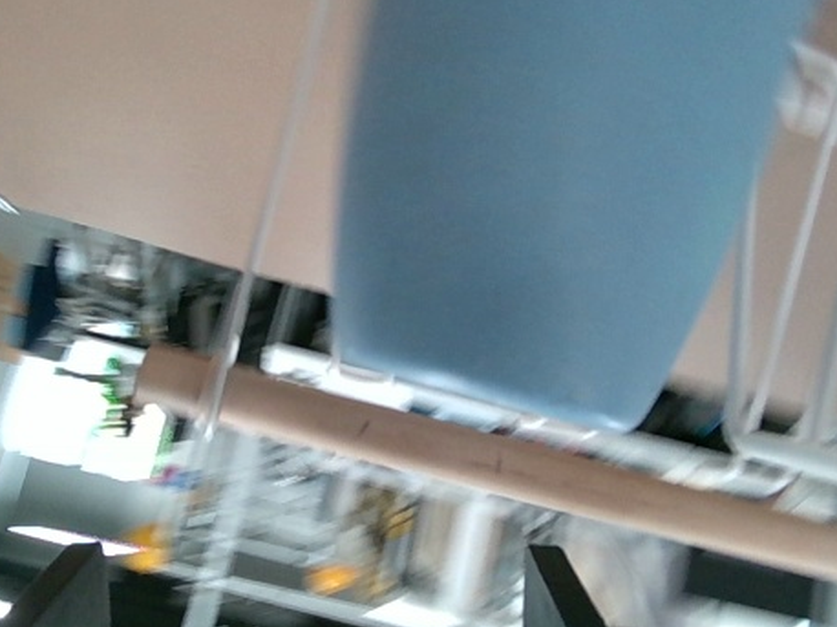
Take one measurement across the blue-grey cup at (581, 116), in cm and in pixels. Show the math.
Real size ≈ 8.8 cm
Edges: (362, 65), (761, 159)
Size in pixels = sqrt((761 - 362)^2 + (159 - 65)^2) = 410 px
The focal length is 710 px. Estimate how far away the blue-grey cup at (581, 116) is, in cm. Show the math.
Distance from the camera = focal length * real size / size in pixels = 710 * 8.8 / 410 = 15.2 cm
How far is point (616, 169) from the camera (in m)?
0.15
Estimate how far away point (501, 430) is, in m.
0.26
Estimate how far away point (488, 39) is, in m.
0.14
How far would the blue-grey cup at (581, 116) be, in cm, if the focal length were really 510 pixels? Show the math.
Distance from the camera = focal length * real size / size in pixels = 510 * 8.8 / 410 = 10.9 cm
